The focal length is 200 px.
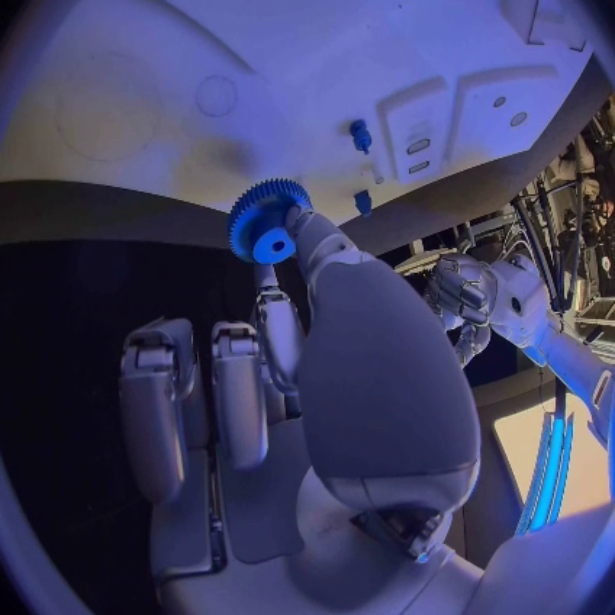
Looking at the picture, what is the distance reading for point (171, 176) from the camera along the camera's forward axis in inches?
4.37

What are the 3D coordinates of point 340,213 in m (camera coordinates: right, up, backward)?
(0.046, 0.106, -0.262)

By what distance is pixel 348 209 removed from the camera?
255mm

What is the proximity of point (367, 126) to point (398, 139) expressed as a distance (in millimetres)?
30

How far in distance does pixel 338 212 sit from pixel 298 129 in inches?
5.92

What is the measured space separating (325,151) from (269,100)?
0.214ft

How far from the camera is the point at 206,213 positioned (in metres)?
0.178

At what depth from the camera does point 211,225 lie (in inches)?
8.00

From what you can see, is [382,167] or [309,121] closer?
[309,121]

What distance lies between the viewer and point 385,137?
0.434 feet

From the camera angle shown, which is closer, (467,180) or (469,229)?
(467,180)

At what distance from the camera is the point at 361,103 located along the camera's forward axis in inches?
3.93

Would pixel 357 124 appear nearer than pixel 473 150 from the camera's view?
Yes

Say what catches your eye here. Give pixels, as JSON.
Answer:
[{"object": "gear", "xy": [269, 224]}]

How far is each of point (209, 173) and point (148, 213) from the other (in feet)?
0.244

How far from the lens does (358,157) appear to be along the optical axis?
0.509 feet

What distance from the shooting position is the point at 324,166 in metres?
0.159

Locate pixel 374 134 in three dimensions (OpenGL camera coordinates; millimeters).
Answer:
(54, 113, -129)
